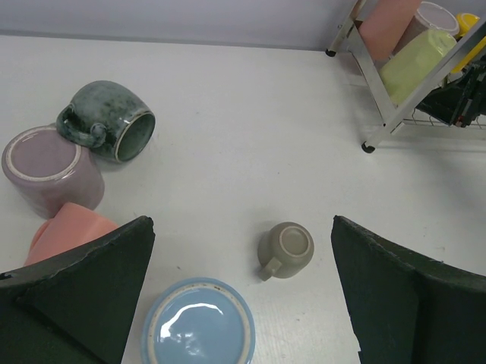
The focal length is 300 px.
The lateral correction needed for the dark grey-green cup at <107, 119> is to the left.
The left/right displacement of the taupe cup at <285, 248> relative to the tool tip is forty-nine millimetres to the right.
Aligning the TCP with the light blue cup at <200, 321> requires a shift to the left.
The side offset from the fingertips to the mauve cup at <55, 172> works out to one hundred ninety-seven millimetres to the left.
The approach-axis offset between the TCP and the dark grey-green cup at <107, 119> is one hundred ninety-seven millimetres.
